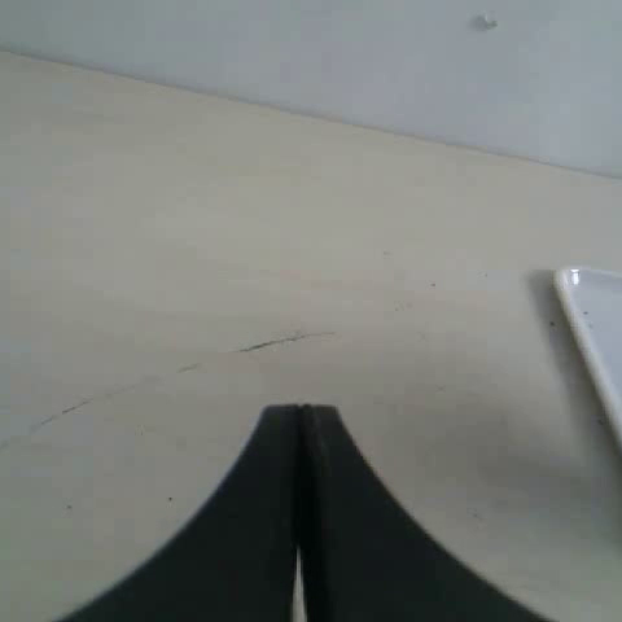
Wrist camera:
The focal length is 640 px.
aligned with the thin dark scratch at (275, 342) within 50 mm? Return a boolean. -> false
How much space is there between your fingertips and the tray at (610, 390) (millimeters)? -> 365 mm.
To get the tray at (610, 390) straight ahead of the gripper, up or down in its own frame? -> It's down.
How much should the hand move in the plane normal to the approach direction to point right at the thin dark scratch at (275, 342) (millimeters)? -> Move 16 mm left and 107 mm down.
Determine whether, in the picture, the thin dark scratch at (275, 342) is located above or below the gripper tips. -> In the picture, the thin dark scratch at (275, 342) is above the gripper tips.
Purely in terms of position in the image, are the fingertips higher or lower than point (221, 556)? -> In the image, the fingertips appear higher than point (221, 556).
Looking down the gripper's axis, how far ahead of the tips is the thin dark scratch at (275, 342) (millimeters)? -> That'd be 267 mm.
